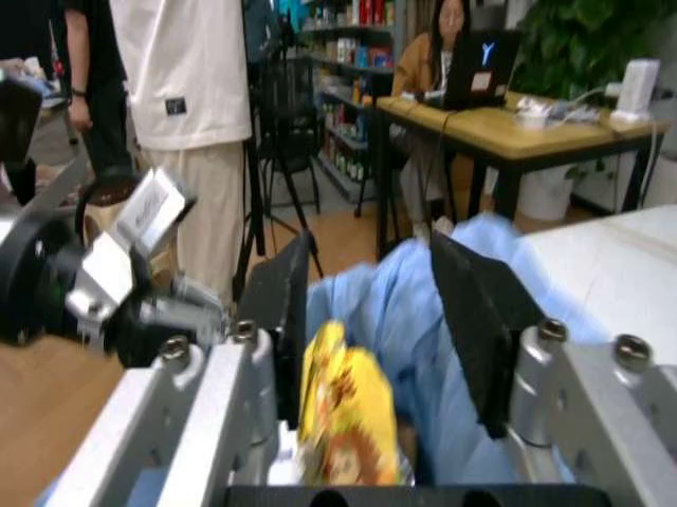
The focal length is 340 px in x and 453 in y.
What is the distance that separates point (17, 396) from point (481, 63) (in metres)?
2.232

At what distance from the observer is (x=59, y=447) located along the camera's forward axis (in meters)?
1.227

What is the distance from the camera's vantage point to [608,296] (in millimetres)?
438

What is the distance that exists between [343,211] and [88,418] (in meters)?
1.940

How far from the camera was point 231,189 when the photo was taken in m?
0.983

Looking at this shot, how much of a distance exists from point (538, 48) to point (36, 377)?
10.270ft

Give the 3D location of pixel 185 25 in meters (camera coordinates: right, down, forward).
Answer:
(-0.352, -0.404, 0.816)

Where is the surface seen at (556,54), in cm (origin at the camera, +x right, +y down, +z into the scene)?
(143.1, -94.6, 217.4)

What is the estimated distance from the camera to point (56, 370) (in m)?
1.507

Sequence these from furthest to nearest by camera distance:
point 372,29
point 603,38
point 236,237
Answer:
point 372,29 > point 603,38 > point 236,237

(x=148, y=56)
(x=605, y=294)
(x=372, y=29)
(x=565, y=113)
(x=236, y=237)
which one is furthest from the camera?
(x=372, y=29)

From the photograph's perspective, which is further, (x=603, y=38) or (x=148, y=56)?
(x=603, y=38)

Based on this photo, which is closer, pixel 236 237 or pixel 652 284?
pixel 652 284

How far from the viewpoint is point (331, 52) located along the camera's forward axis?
3.424 metres

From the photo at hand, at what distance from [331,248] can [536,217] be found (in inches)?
61.77

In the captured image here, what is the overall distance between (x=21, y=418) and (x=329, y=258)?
156.2cm

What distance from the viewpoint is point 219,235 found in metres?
1.004

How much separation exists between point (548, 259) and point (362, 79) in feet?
8.495

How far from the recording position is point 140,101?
868 mm

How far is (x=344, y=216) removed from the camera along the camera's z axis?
2.716 meters

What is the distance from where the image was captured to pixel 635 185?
4.669ft

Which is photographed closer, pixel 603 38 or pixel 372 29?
pixel 603 38

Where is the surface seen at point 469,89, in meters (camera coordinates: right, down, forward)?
(0.616, -0.553, 1.551)
